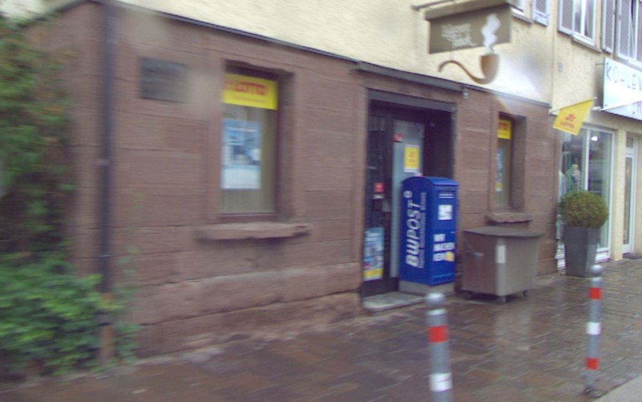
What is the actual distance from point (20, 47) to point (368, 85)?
3.56 meters

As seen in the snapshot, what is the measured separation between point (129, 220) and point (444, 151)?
4582 mm

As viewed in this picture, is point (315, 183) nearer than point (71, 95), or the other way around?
point (71, 95)

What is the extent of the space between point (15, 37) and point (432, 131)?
5107 mm

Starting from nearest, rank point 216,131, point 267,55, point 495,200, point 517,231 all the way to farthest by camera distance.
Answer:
point 216,131
point 267,55
point 517,231
point 495,200

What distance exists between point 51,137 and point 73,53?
68 cm

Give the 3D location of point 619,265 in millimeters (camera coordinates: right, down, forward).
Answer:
(5472, 1130, 11831)

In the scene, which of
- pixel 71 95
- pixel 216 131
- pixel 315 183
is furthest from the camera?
pixel 315 183

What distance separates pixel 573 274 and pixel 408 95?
454 cm

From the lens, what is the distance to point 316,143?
605cm

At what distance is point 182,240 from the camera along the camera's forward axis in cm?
495

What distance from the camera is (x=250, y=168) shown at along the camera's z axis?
18.9 ft

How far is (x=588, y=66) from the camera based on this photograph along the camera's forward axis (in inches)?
427

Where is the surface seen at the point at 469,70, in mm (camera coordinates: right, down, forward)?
(1603, -1363, 6824)

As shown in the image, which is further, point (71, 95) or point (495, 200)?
point (495, 200)

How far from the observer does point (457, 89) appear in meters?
7.82

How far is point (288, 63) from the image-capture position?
18.7 feet

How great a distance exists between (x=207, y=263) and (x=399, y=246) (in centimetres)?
316

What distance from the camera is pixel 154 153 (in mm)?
4725

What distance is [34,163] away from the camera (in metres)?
4.18

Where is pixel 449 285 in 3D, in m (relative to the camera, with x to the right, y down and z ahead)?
(1.55, 0.99, 7.69)

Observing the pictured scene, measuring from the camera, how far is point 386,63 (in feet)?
22.5

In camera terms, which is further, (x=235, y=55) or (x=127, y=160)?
(x=235, y=55)
